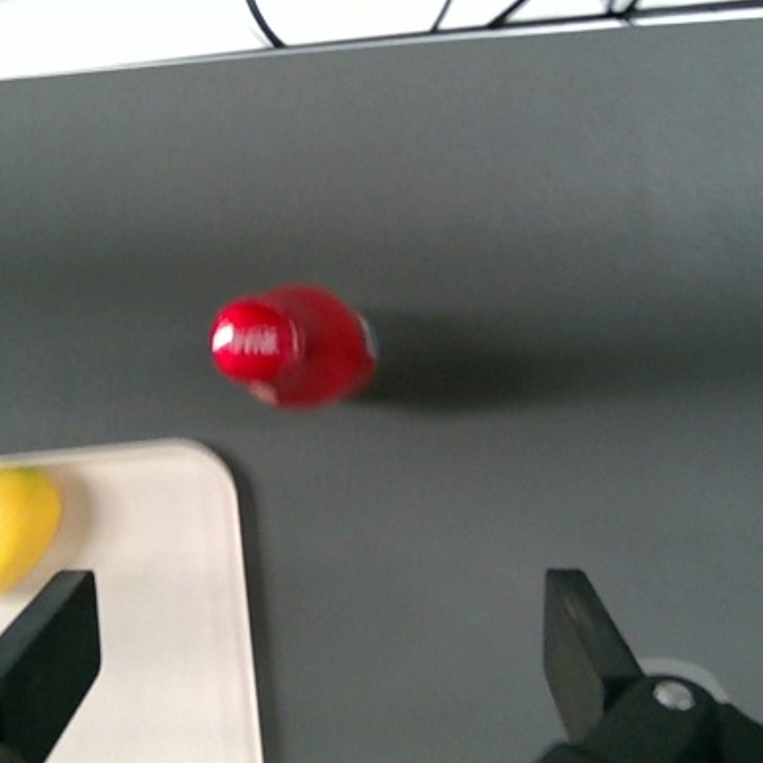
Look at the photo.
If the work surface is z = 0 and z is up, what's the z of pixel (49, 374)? Relative to the work surface, the height of pixel (49, 374) is 0 mm.
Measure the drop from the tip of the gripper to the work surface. The fingertips are 258 mm off the work surface.
